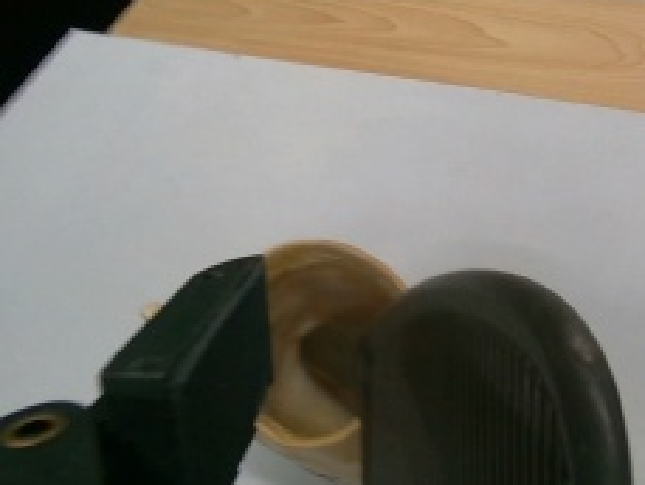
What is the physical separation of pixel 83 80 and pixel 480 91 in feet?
1.063

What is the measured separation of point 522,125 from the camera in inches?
11.66

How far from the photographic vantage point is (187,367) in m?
0.073

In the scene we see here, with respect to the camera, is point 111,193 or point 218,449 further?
point 111,193

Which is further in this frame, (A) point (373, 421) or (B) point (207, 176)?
(B) point (207, 176)

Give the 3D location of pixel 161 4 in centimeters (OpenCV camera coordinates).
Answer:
(-13.5, -20.6, 56.5)

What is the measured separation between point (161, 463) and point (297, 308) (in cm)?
17.1

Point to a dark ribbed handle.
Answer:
(497, 438)

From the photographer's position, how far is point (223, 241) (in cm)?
34.7

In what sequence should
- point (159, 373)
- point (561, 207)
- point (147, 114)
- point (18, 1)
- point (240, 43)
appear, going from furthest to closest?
point (18, 1) > point (240, 43) > point (147, 114) > point (561, 207) > point (159, 373)

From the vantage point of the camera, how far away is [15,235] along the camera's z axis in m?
0.433

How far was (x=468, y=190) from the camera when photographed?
29.0 centimetres

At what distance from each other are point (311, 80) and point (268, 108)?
31mm

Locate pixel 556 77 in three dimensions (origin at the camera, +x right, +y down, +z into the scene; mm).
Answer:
(131, -92, 330)

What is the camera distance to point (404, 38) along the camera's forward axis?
405 millimetres

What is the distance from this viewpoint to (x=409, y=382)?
0.115 m

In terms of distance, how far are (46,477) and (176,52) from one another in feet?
1.459

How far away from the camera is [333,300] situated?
0.240 m
